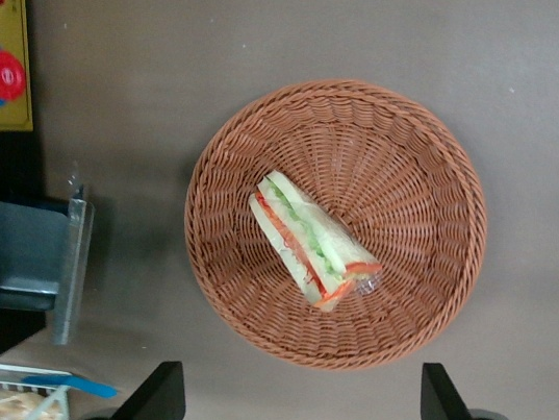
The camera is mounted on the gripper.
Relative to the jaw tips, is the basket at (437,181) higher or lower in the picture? Higher
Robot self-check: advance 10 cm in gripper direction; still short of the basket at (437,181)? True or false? True
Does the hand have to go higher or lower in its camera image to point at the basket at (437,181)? Up
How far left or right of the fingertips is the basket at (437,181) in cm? 11.4 cm right
